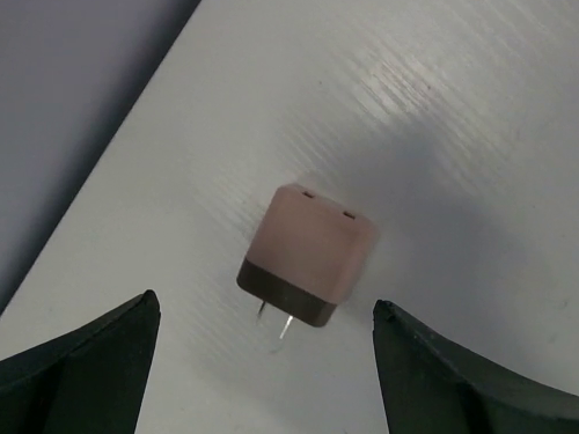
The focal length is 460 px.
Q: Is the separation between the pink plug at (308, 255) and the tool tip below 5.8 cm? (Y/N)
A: Y
